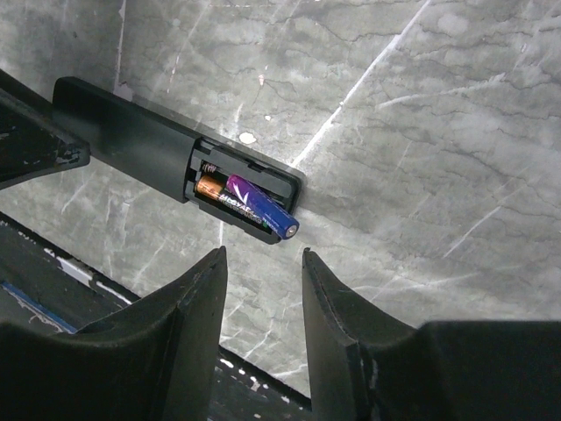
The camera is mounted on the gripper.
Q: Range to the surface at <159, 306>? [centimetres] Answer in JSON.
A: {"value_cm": 8.8}
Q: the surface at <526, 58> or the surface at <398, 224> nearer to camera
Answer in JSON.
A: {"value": "surface at <526, 58>"}
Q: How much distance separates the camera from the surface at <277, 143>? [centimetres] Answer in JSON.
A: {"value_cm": 18.2}
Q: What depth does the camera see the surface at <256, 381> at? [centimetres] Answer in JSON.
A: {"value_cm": 24.0}
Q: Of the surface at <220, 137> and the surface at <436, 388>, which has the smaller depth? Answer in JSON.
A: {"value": "surface at <436, 388>"}
